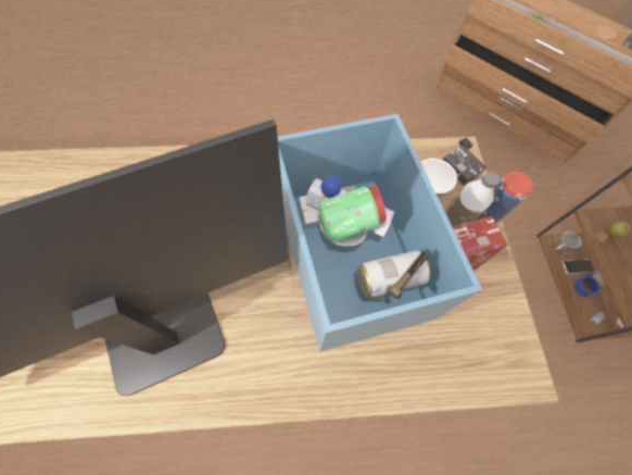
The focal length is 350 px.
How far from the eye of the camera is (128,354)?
0.704 metres

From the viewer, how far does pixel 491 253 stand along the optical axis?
0.685 metres

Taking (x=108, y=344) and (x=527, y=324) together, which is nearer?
(x=108, y=344)

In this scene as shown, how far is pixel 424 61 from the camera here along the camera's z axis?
7.892 feet

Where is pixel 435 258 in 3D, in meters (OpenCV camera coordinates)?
(0.229, 0.040, 0.675)

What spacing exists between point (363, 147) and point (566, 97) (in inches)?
68.19

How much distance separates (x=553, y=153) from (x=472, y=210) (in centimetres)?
174.3

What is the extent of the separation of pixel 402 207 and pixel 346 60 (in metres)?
1.954

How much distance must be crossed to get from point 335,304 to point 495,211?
1.384ft

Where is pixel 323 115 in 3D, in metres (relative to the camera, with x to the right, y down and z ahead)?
(0.043, -0.737, 2.169)

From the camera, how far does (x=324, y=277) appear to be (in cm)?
79.3

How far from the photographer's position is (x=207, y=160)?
341 mm

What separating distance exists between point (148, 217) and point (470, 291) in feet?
1.562

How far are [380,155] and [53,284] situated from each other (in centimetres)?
65.6

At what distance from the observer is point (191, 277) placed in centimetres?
54.2

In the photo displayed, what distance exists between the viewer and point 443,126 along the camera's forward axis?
7.105 ft

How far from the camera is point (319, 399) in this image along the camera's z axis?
0.691m

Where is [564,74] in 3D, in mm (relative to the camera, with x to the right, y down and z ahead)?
(1219, -798, 1761)

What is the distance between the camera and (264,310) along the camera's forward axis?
76.3 cm
